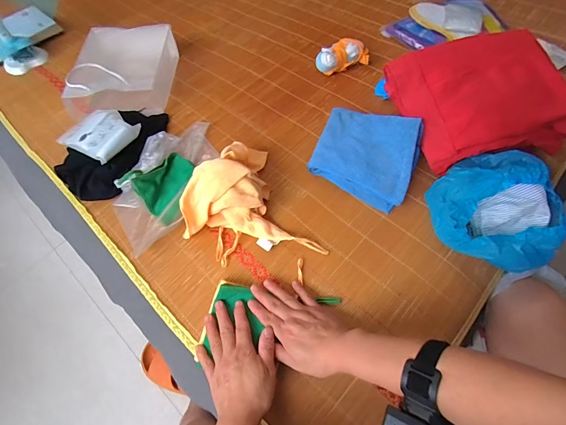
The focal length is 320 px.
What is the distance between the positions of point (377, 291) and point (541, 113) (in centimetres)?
39.7

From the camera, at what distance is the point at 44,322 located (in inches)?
41.06

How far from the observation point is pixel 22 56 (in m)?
0.882

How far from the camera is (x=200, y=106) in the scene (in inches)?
29.52

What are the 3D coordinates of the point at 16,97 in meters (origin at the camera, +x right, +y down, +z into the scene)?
(-0.669, -0.289, 0.800)

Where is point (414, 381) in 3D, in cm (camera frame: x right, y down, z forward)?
(13.5, 17.3, 33.0)

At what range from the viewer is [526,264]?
465 mm

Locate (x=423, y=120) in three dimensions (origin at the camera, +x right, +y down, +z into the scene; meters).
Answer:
(0.247, -0.161, 0.565)

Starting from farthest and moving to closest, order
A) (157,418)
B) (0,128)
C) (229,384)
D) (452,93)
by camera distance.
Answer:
(157,418), (0,128), (452,93), (229,384)

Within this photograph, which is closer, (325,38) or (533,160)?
(533,160)

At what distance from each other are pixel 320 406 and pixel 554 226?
426mm

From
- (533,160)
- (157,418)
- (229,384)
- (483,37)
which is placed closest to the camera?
(229,384)

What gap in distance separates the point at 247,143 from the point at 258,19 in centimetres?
52.1

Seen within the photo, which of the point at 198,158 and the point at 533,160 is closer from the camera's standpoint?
the point at 533,160

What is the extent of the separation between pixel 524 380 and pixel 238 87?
0.738 meters

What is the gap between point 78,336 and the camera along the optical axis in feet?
3.221

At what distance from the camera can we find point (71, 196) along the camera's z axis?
2.083ft

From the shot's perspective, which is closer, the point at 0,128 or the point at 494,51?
the point at 494,51

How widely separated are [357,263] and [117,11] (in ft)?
3.616

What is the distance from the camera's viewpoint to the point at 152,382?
0.896 m

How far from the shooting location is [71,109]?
71.5 centimetres

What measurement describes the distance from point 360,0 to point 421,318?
36.42 inches

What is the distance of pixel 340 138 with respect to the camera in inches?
23.88
